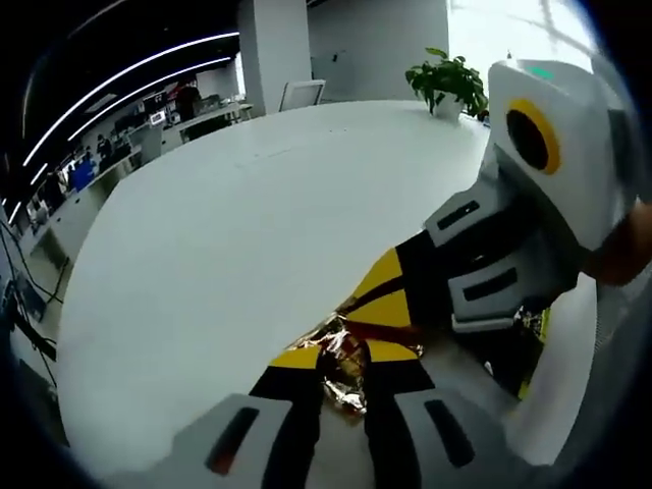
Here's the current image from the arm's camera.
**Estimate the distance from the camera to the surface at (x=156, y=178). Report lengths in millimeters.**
roughly 408 mm

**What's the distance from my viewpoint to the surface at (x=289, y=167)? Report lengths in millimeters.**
roughly 327 mm

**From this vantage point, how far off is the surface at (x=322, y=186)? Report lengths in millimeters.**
roughly 271 mm

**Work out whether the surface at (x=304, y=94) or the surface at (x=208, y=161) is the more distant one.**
the surface at (x=304, y=94)

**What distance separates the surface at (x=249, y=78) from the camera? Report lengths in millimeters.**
roughly 2058 mm

